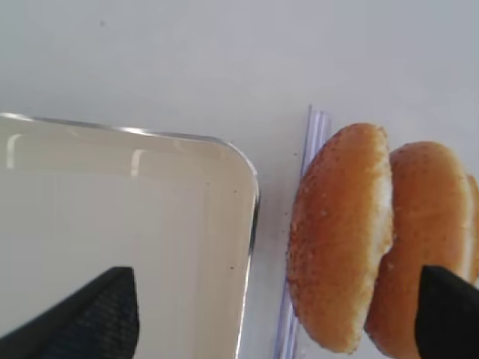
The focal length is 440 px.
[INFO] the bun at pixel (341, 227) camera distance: 14.8 cm.
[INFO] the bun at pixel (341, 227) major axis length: 8.5 cm.
